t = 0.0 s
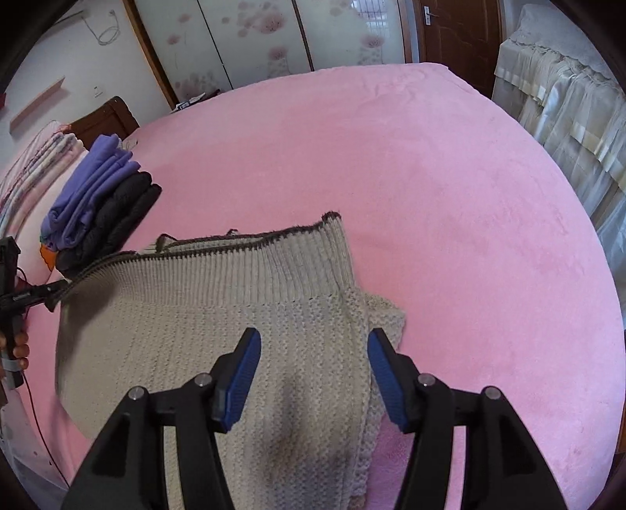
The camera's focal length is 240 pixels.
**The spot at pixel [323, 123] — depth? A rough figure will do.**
406 millimeters

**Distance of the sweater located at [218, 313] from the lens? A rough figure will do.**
205 millimeters

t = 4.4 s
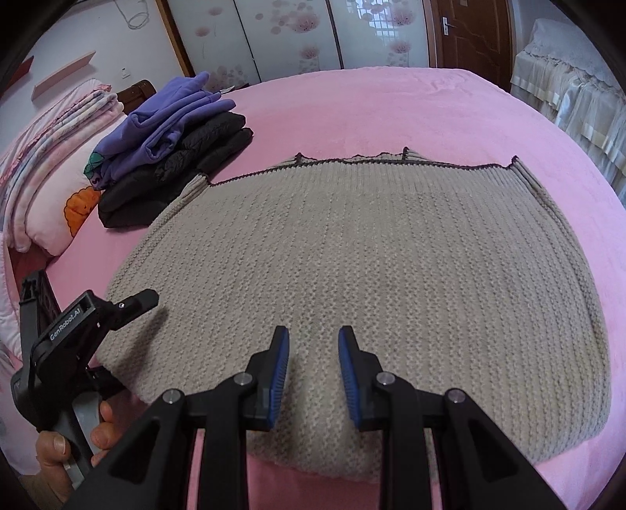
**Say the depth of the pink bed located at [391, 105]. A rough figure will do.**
397 millimeters

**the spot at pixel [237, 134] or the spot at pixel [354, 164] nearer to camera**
the spot at pixel [354, 164]

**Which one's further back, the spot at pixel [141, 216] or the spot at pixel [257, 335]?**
the spot at pixel [141, 216]

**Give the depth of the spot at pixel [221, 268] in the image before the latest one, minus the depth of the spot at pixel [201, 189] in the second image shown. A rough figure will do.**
-80 millimeters

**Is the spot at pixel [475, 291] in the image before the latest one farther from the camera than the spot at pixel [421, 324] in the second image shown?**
yep

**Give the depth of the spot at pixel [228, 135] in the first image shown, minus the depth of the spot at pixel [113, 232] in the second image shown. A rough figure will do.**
162 millimeters

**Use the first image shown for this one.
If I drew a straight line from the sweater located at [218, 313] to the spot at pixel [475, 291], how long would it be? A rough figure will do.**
230 millimeters

